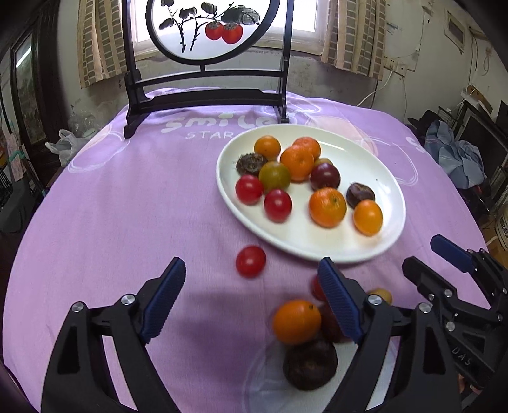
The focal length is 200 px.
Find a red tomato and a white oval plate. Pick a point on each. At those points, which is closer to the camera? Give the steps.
Red tomato: pixel (250, 261), depth ≈ 16.3 cm
White oval plate: pixel (349, 164), depth ≈ 28.5 cm
Comparison: 16.3 < 28.5
Answer: red tomato
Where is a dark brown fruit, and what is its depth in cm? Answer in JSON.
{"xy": [310, 364], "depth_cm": 10.8}
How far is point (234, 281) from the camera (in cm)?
17.3
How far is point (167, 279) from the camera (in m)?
0.09
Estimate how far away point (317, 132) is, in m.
0.31
